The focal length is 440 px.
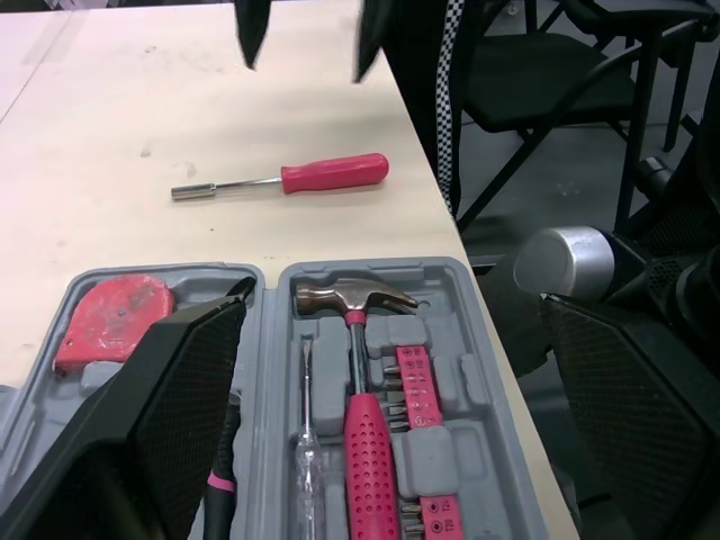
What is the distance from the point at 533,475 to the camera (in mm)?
207

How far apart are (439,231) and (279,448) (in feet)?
0.604

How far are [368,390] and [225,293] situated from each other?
11.1 cm

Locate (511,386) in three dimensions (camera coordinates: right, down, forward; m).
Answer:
(0.081, 0.063, 0.238)

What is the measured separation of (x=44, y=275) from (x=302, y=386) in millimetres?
203

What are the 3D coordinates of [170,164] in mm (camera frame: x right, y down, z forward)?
(-159, -89, 372)

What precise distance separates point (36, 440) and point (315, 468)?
13.4cm

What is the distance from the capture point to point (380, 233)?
317mm

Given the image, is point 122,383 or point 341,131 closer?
point 122,383

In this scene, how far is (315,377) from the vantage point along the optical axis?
0.762ft

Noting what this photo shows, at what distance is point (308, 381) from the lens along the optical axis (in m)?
0.230

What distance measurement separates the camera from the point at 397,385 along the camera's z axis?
0.762ft

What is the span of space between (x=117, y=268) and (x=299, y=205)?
0.132m

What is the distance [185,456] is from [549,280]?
0.384 metres

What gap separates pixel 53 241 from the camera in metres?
0.317

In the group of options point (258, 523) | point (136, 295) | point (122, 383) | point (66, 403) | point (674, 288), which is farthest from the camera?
point (674, 288)

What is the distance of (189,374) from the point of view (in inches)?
2.76

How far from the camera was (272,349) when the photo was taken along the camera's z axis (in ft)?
0.792

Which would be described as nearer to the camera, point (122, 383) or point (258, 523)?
point (122, 383)

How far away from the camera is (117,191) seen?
0.351 metres

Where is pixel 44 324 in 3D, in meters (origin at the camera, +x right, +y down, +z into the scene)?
(-0.193, 0.033, 0.269)

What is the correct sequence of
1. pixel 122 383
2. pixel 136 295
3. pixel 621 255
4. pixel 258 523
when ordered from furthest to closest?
pixel 621 255 > pixel 136 295 > pixel 258 523 > pixel 122 383
